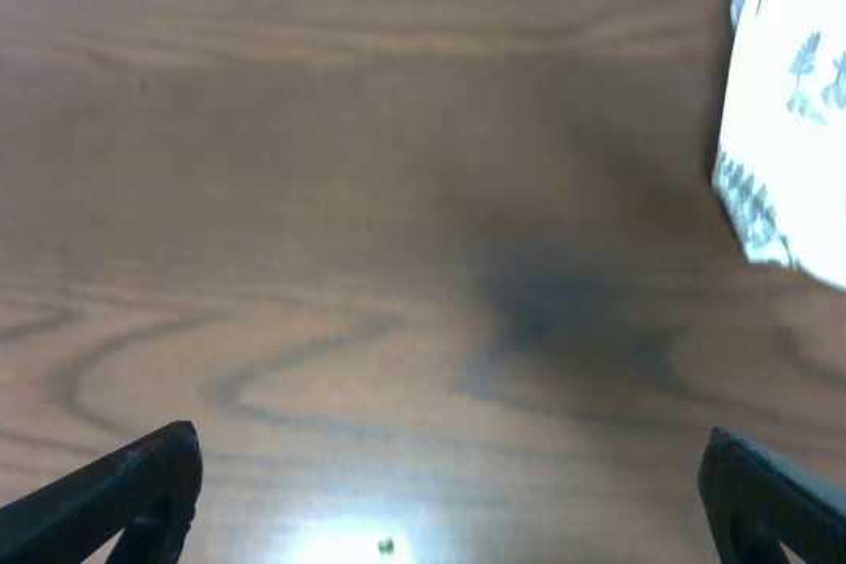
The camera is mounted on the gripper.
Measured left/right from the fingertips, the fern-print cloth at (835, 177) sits 190 mm right.
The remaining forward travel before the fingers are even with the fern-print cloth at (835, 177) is 177 mm.
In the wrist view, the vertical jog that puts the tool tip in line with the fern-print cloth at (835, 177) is 14 mm up.
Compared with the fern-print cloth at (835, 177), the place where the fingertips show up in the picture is lower.
